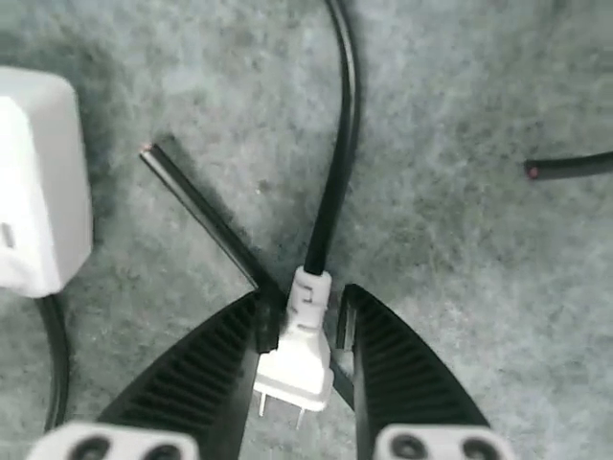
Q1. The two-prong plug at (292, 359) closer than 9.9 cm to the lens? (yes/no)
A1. no

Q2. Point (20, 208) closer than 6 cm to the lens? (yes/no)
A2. no

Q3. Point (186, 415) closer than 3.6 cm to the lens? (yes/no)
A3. no

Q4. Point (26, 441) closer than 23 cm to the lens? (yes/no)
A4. yes

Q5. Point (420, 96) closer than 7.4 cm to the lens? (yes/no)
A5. no

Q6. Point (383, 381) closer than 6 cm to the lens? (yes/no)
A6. no

